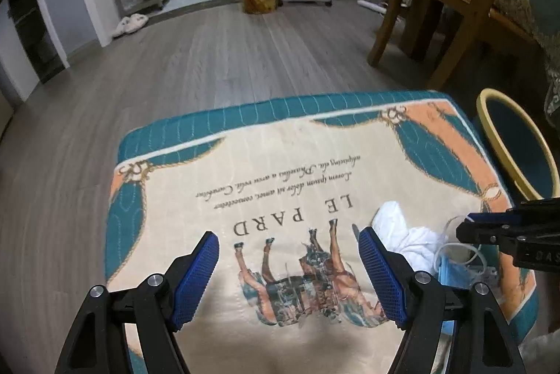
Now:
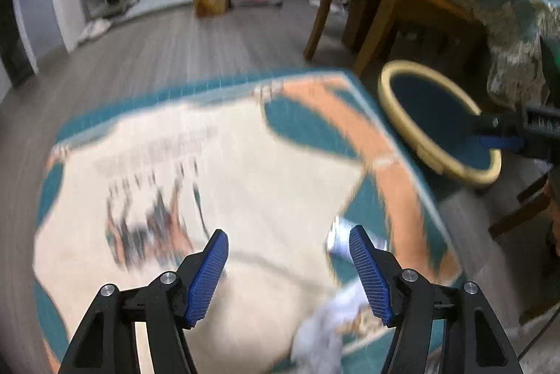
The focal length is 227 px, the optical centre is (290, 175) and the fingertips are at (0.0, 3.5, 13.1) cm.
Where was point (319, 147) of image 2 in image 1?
[448, 175]
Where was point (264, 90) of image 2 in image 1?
[390, 111]
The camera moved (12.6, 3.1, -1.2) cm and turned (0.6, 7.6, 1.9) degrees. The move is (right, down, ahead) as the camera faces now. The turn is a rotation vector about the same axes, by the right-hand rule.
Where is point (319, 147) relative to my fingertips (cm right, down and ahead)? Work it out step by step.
In image 1: (448, 175)
Lens distortion: too large to triangulate
Estimated depth ≈ 25.5 cm
Right of the camera = (x - centre x) * depth / focal length = (319 - 290) * 25.5 / 227 = 3.3 cm
Down from the camera = (y - centre y) * depth / focal length = (147 - 175) * 25.5 / 227 = -3.1 cm
From the fingertips = (right, down, depth) - fingertips = (3.3, -3.1, 25.5) - (0.0, 3.5, 13.1) = (3.3, -6.6, 12.4) cm
If I closed now, would that point be between the fingertips? no
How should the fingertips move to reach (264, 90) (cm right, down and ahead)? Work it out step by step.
In image 1: (390, 111)
Lens distortion: too large to triangulate
Estimated depth ≈ 29.5 cm
Right of the camera ≈ -3.6 cm
Down from the camera ≈ -11.6 cm
From the fingertips = (right, down, depth) - fingertips = (-3.6, -11.6, 29.5) - (0.0, 3.5, 13.1) = (-3.6, -15.1, 16.4) cm
If I closed now, would that point be between the fingertips? no
